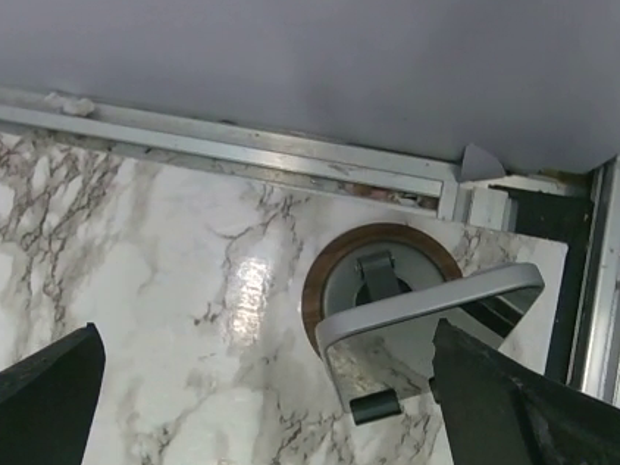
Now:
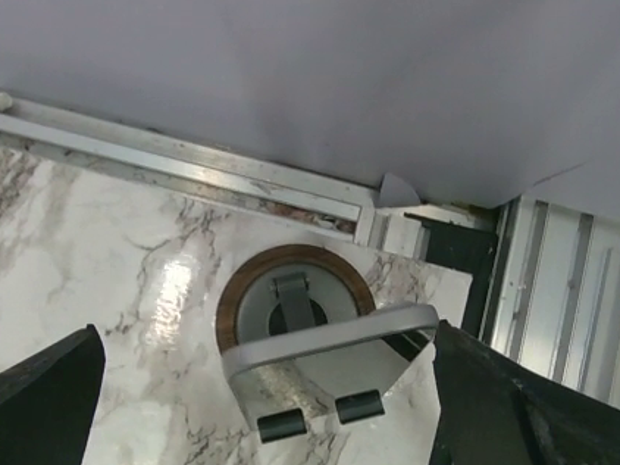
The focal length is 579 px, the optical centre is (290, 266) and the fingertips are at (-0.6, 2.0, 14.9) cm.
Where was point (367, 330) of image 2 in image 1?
[452, 297]
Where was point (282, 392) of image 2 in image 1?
[373, 373]
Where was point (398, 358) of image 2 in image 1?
[491, 334]
